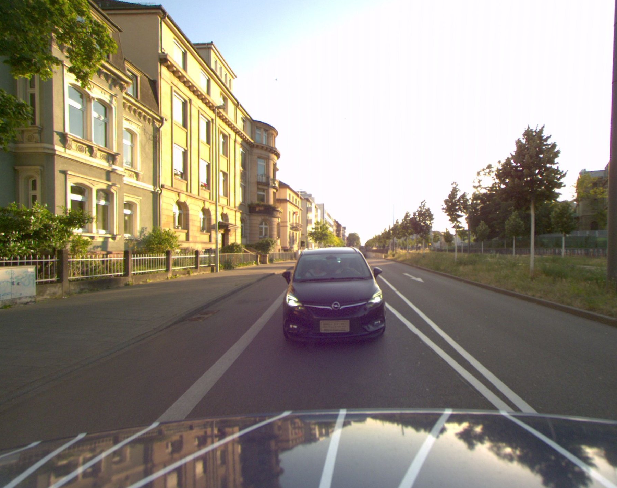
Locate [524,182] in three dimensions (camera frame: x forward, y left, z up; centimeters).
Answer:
(1128, -842, 237)

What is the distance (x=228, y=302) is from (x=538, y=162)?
12.3m

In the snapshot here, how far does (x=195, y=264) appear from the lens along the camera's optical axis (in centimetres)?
1774

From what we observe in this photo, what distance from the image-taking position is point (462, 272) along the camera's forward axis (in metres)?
14.8

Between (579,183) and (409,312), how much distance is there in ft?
226

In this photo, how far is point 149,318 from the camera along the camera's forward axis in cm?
801

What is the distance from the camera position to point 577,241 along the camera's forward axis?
46.3 m

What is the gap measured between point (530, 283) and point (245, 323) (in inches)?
405

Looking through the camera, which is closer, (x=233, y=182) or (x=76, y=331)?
(x=76, y=331)

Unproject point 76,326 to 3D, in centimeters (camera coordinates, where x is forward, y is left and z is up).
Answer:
(731, 493, -179)

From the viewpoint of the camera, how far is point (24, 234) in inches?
342

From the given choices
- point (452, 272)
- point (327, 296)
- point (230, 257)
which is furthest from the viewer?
point (230, 257)

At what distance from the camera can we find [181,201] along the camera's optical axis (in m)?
23.3

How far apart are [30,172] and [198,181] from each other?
527 inches

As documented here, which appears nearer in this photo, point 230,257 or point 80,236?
point 80,236

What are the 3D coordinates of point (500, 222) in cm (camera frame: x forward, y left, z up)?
(6568, -4346, 489)

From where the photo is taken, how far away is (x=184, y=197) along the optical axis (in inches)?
925

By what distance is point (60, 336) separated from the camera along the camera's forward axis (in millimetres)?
6576

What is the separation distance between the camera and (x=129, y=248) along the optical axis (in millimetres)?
15305

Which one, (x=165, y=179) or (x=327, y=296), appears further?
(x=165, y=179)

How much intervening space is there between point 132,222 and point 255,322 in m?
14.3

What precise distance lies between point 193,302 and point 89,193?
314 inches

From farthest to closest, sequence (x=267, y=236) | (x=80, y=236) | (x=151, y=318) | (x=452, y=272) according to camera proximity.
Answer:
1. (x=267, y=236)
2. (x=452, y=272)
3. (x=80, y=236)
4. (x=151, y=318)
